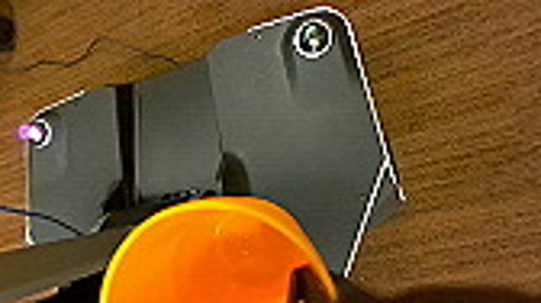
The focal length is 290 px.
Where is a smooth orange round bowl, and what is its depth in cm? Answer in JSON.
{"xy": [217, 249], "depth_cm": 15.8}
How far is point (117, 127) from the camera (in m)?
0.522
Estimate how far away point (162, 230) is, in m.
0.119
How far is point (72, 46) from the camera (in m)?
0.804
